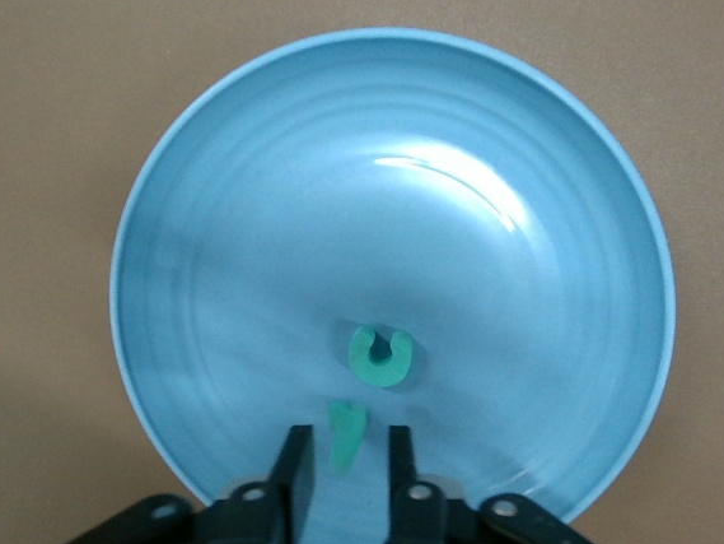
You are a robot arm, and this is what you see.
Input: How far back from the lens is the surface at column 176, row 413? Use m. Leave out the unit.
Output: 0.197
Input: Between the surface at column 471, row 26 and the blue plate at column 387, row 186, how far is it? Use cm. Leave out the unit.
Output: 6.5
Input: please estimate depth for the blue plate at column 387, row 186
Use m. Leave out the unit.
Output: 0.184
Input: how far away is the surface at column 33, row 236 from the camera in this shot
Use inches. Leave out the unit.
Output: 8.4
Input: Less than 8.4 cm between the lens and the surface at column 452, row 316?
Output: no
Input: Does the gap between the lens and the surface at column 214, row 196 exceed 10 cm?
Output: yes
